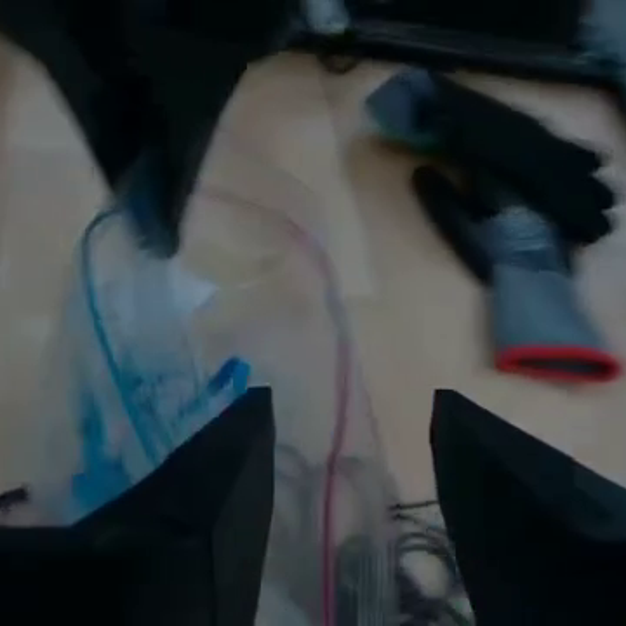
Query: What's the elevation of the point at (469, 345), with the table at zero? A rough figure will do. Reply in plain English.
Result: Its height is 0 centimeters.
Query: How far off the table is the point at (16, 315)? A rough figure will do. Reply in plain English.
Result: It's 0 centimeters up.
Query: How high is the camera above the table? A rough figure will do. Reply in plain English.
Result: It's 28 centimeters up.
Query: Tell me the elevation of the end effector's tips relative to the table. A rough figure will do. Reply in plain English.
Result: The tips are 18 centimeters up.
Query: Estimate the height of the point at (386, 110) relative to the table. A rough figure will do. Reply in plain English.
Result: It's 3 centimeters up.
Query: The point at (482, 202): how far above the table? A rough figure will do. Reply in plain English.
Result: Its height is 2 centimeters.
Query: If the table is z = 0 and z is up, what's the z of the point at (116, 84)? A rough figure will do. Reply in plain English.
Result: Its height is 18 centimeters.
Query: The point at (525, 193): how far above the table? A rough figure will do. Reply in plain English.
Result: Its height is 2 centimeters.
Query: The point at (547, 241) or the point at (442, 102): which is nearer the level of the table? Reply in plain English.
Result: It's the point at (547, 241).
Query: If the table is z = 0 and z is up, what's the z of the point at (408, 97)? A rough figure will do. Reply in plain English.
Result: It's 4 centimeters up.
